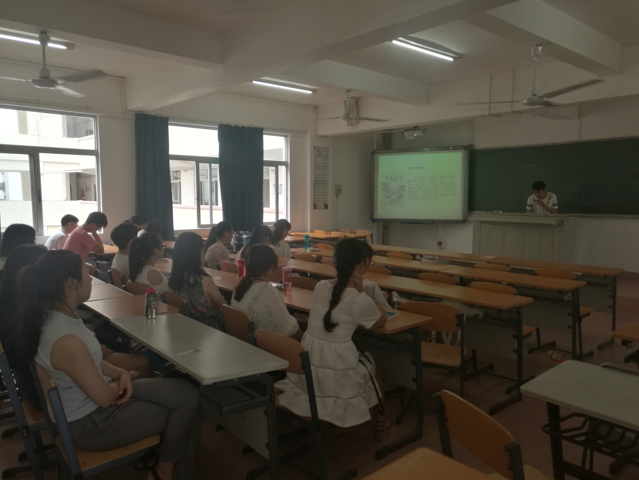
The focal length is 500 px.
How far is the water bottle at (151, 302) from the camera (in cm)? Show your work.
Edge pixels: (151, 287), (151, 318)
Actual size ~ 18.5 cm
Apparent size = 318 - 287 = 31 px
Distance = focal length * actual size / apparent size = 500 * 18.5 / 31 = 298.4 cm
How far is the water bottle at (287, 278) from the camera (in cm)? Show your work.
Edge pixels: (287, 266), (287, 290)
Actual size ~ 18.6 cm
Apparent size = 290 - 266 = 24 px
Distance = focal length * actual size / apparent size = 500 * 18.6 / 24 = 387.5 cm
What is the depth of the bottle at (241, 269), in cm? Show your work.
Edge pixels: (239, 258), (240, 279)
Actual size ~ 18.1 cm
Apparent size = sqrt((240 - 239)**2 + (279 - 258)**2) = 21 px
Distance = focal length * actual size / apparent size = 500 * 18.1 / 21 = 431.0 cm
